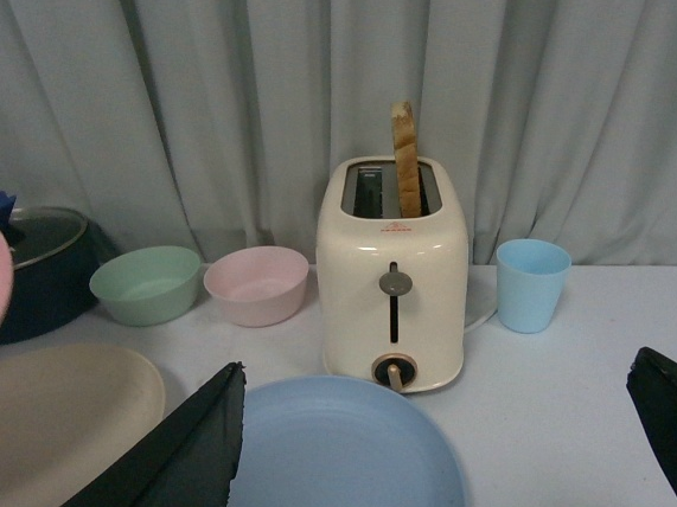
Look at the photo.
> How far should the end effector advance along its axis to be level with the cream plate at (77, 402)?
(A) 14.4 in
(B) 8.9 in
(B)
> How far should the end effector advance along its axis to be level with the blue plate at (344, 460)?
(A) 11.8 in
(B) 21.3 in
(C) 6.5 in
(C)
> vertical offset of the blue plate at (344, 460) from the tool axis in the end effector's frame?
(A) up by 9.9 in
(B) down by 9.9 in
(B)
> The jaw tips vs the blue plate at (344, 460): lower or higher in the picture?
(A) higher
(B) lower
(A)
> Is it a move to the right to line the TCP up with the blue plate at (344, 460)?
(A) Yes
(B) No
(B)
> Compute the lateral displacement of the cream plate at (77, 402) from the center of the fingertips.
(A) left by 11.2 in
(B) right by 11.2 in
(A)
